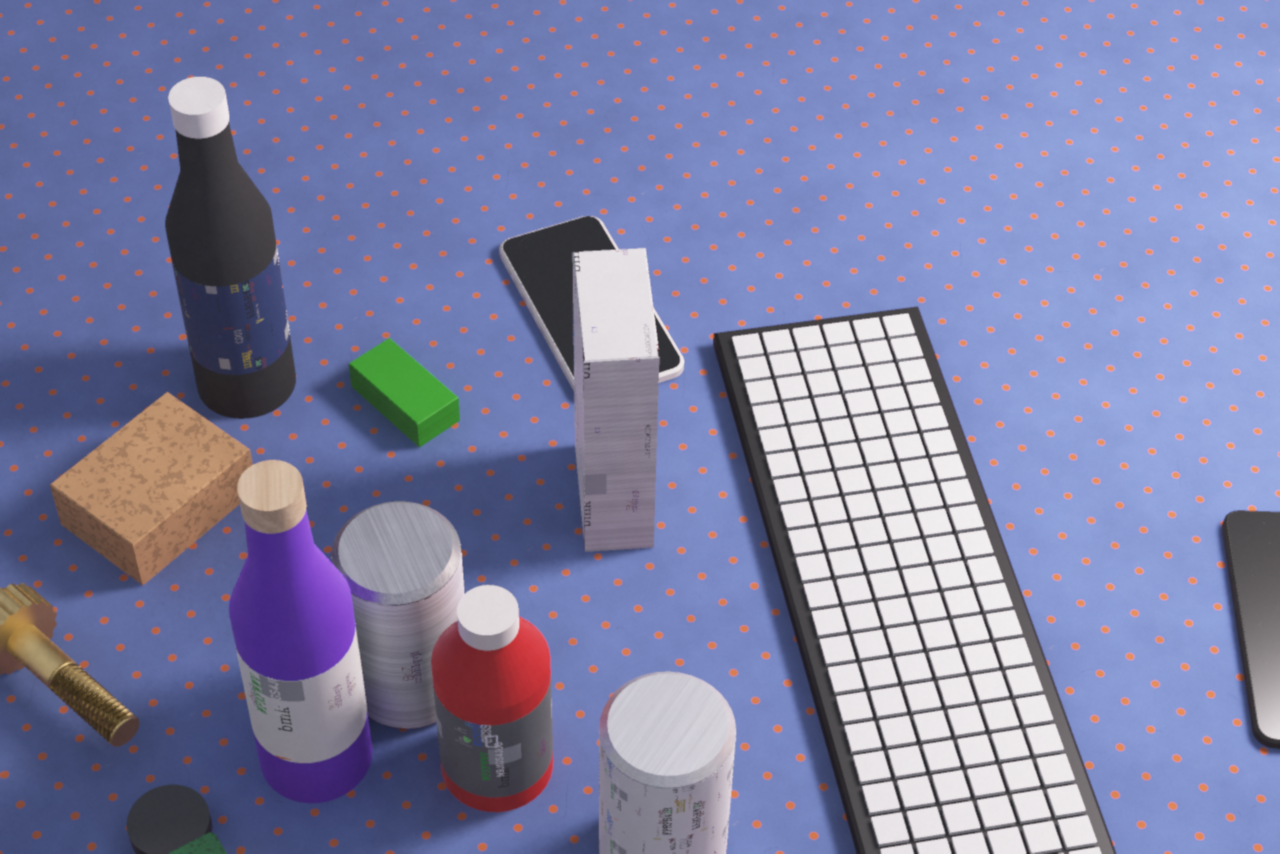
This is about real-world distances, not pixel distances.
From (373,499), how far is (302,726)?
218 mm

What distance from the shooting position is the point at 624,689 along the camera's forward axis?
1140 millimetres

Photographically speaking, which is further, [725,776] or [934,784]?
[934,784]

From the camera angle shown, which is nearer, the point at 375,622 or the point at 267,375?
the point at 375,622

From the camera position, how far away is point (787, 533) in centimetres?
134.0

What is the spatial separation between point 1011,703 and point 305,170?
1.963 ft

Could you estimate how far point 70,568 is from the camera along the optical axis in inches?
52.53

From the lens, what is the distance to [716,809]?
1.146 m

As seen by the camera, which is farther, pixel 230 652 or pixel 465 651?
pixel 230 652

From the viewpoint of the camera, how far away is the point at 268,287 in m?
1.341

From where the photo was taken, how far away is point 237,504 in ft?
4.471

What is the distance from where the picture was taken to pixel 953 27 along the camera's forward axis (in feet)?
5.407

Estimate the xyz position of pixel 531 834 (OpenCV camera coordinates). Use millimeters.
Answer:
(-57, 213, 1227)

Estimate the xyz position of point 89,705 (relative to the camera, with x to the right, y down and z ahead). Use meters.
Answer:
(-0.290, 0.147, 1.238)

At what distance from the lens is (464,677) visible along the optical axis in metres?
1.158

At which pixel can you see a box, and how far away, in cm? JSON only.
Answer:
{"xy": [152, 487], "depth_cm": 132.4}

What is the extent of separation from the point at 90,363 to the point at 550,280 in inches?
11.32

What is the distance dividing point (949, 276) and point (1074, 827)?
0.412 meters

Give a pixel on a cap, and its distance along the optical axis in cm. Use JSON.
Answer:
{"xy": [167, 819], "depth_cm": 121.7}
